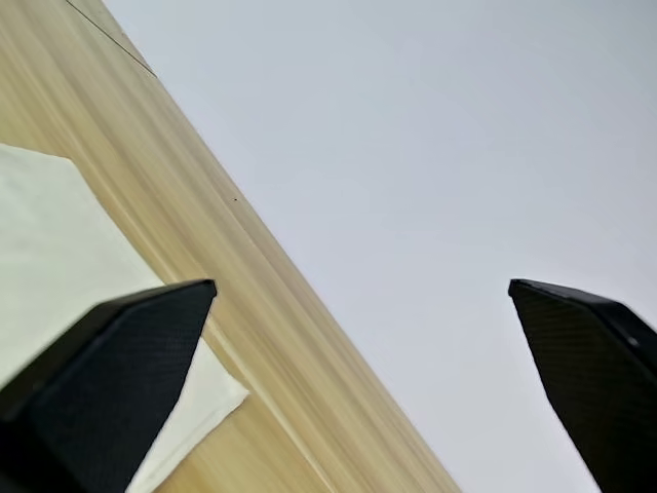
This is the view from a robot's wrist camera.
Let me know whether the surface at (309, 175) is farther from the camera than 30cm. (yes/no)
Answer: Yes.
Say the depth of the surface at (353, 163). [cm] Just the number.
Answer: 53.7
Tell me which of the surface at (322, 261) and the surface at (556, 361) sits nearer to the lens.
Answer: surface at (556, 361)
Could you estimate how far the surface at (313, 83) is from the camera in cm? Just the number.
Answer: 53.8
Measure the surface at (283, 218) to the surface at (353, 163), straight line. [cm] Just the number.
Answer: 15.6
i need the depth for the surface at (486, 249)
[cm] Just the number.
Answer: 50.0
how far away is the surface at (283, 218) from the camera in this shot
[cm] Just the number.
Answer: 56.3
